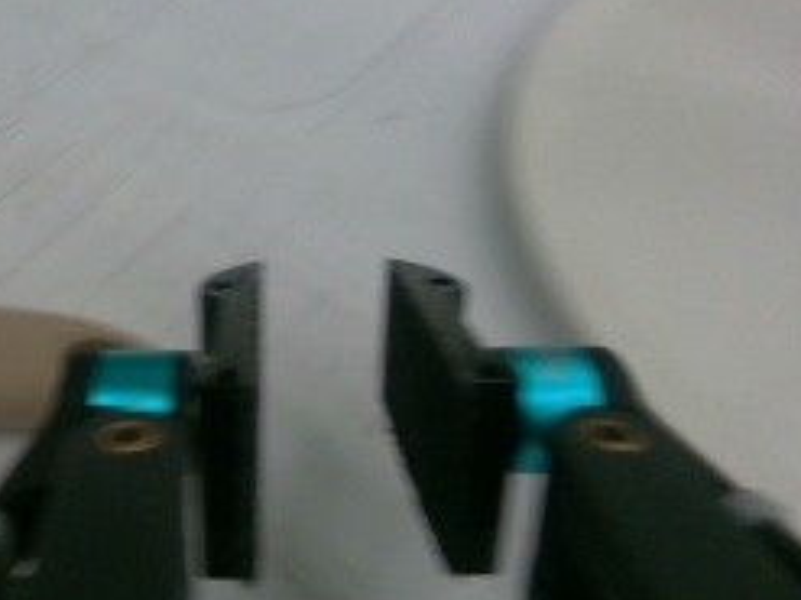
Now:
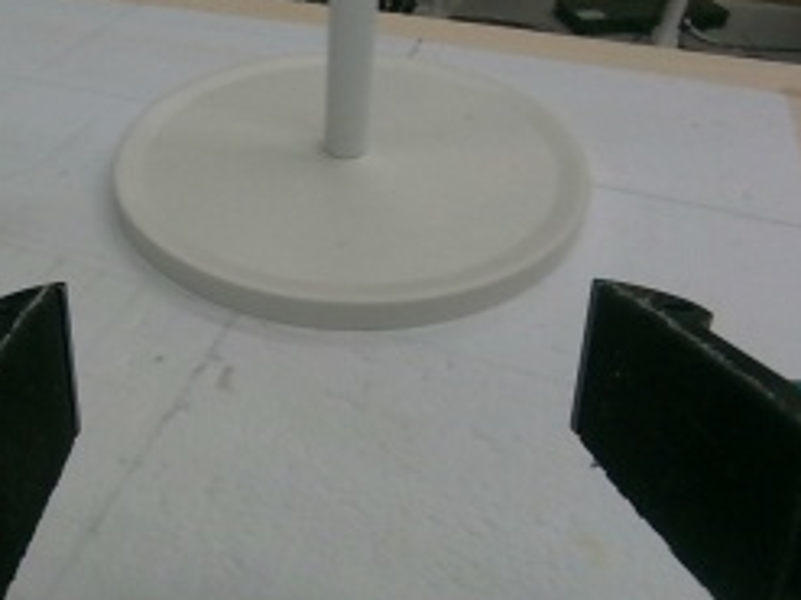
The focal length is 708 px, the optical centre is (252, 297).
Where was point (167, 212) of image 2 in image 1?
[630, 293]
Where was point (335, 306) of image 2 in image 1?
out of view
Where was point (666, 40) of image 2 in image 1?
out of view
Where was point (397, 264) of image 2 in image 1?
out of view
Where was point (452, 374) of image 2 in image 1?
out of view
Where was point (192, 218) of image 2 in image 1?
[693, 327]
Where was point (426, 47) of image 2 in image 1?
out of view
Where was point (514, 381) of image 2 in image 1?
out of view
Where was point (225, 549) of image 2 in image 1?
out of view
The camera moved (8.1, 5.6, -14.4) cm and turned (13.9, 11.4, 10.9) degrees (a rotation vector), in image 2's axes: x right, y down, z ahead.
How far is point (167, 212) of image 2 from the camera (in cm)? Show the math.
Same point in image 1: (630, 293)
Lens distortion: small
With the camera's turn undone = (630, 293) rotated by (-13.9, -11.4, -10.9) degrees = (478, 406)
Parallax in x = 478 - 167 = 311 px
Pixels from centre = 478 - 252 = 226 px
Depth = (focal length * move right - pixels from centre * move ahead) / parallax = (708 * 8.1 - 226 * (-14.4)) / 311 = (5734.8 - (-3254.4)) / 311 = 8989.2 / 311 = 28.9 cm
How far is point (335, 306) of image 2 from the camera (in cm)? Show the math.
Same point in image 1: out of view, so can't triangulate
Depth ≈ 24.5 cm
